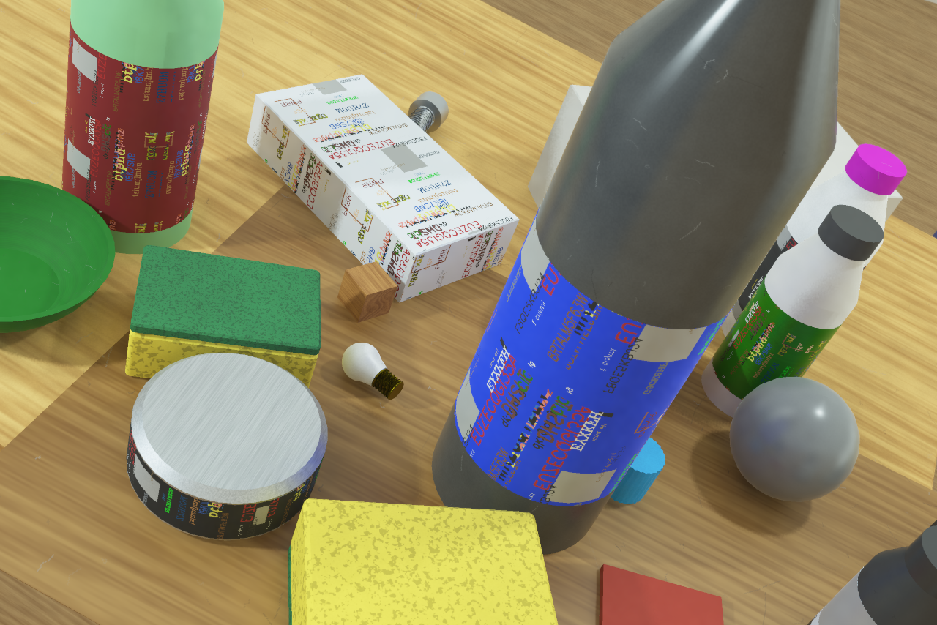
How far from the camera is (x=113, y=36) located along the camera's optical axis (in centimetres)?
47.1

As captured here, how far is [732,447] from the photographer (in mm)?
558

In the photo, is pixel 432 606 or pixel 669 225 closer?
pixel 669 225

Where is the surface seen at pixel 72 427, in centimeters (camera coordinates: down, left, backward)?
(5.2, 17.8, -46.8)

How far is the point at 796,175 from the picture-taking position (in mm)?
352

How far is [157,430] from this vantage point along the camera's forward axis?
0.438m

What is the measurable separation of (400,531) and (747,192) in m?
0.198

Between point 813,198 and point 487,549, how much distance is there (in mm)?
299

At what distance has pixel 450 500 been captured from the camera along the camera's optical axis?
1.621ft

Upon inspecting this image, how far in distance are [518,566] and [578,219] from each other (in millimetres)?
153

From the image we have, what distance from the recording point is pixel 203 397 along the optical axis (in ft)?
1.502

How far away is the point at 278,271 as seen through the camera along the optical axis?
1.731ft

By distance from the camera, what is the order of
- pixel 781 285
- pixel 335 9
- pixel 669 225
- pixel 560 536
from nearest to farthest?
pixel 669 225 → pixel 560 536 → pixel 781 285 → pixel 335 9

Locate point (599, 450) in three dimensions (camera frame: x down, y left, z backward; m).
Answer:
(0.059, -0.056, -0.442)

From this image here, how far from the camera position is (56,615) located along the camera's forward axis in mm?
1274

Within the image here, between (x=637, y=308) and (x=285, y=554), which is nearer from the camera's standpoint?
(x=637, y=308)
